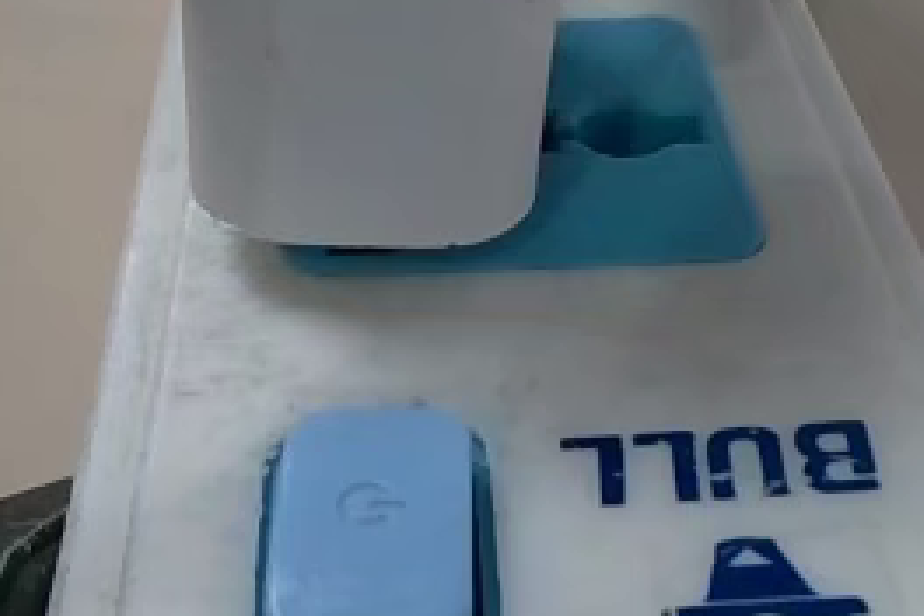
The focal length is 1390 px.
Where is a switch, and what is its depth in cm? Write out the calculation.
Position in the image: (369, 603)
Opposite edges: (264, 556), (474, 556)
Size in the image = 474 - 264 = 210 px
True size ≈ 1.1 cm
Distance from the camera = focal length · true size / size in the image = 1390 · 1.1 / 210 = 7.3 cm
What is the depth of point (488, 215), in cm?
8.6
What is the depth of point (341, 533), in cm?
7.2
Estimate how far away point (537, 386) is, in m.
0.083
